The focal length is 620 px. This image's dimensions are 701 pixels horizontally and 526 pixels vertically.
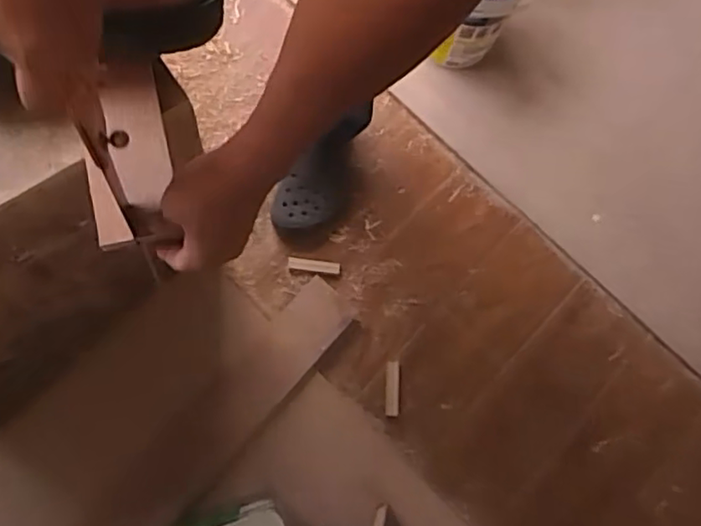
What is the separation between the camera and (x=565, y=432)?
1056 millimetres

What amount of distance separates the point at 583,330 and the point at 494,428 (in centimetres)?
23.7

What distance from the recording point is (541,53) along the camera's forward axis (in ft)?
3.978

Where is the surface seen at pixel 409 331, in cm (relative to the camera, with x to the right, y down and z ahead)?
(10.1, 11.7, 105.8)

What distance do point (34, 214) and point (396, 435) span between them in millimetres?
656

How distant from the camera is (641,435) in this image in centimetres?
109.5

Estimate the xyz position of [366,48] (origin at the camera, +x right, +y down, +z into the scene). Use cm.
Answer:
(0.8, -11.0, 31.7)

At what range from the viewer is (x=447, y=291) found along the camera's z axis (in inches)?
43.00

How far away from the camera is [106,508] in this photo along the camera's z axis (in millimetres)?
900

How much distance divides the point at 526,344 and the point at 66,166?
814mm

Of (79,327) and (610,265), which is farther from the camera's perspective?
(610,265)

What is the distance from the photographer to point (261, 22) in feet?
3.846

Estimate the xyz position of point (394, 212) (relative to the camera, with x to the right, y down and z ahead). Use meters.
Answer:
(0.077, -0.090, 1.105)

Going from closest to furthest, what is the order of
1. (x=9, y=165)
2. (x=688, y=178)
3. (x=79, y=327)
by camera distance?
1. (x=9, y=165)
2. (x=79, y=327)
3. (x=688, y=178)

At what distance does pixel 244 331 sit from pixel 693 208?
0.844m

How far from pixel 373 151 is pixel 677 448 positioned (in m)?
0.734

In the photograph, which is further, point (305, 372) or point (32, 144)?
point (305, 372)

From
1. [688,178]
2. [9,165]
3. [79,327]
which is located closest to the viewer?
[9,165]

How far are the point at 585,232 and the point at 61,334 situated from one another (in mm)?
915

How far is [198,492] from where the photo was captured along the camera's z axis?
90.7cm

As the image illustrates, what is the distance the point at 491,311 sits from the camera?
1.098 metres

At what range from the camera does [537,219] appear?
3.728 feet

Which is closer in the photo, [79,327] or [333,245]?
[79,327]
